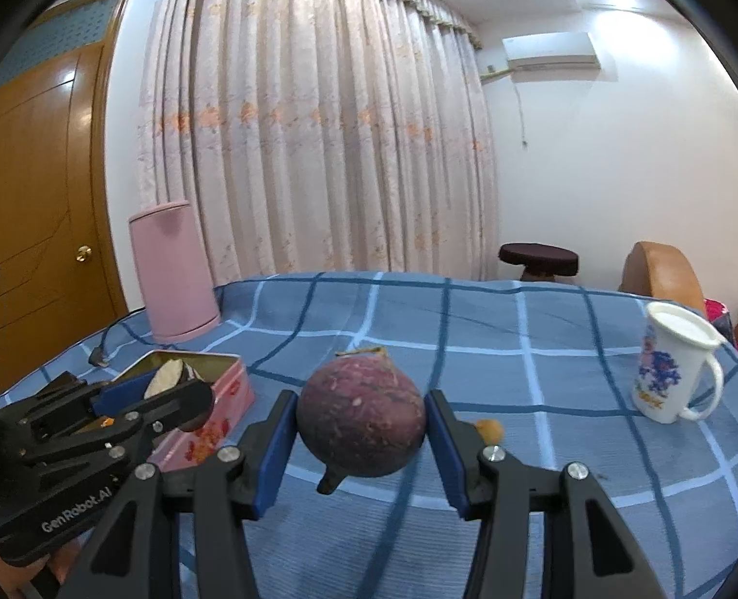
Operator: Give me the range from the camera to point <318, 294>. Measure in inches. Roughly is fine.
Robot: about 18 inches
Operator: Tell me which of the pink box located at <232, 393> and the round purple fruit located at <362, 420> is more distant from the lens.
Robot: the pink box
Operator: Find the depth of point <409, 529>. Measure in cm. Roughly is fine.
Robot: about 14 centimetres
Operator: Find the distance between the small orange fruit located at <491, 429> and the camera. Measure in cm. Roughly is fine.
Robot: about 19 centimetres
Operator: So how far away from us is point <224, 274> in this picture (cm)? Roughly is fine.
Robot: about 106 centimetres
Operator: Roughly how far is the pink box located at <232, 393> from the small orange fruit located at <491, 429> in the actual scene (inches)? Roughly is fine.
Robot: about 9 inches
